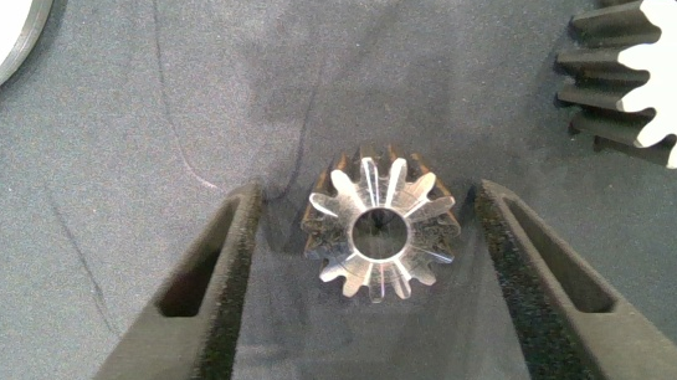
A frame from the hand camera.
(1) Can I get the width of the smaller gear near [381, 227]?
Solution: My estimate is 3.9 centimeters.
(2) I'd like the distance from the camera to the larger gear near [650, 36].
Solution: 8.5 centimeters or so.
